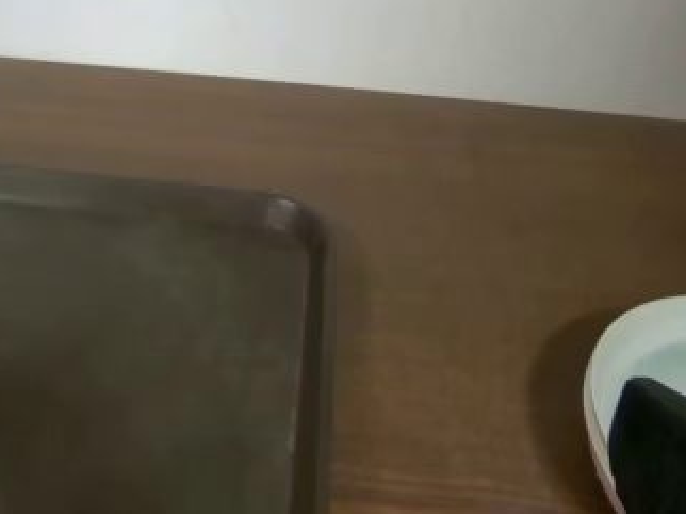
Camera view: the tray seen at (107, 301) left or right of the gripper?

Left.

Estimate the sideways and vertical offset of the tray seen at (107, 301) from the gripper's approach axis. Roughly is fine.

9 cm left, 15 cm down.

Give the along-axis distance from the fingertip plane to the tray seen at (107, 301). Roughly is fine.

22 cm.

